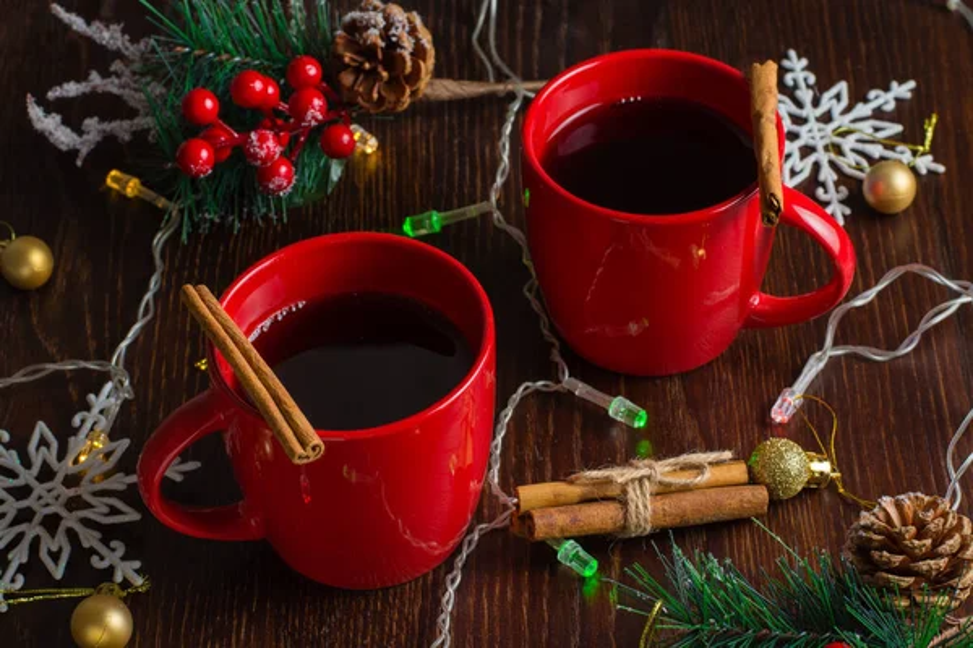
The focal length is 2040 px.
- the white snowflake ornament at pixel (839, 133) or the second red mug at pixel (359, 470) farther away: The white snowflake ornament
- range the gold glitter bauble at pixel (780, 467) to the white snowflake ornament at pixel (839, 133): 17 cm
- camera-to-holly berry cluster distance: 72 cm
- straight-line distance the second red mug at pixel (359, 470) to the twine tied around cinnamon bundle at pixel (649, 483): 11 cm
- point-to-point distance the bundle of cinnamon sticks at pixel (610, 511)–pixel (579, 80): 15 cm
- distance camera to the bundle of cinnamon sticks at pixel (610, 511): 64 cm
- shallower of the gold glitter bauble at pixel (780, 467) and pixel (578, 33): The gold glitter bauble at pixel (780, 467)
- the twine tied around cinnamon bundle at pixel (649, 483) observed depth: 64 cm
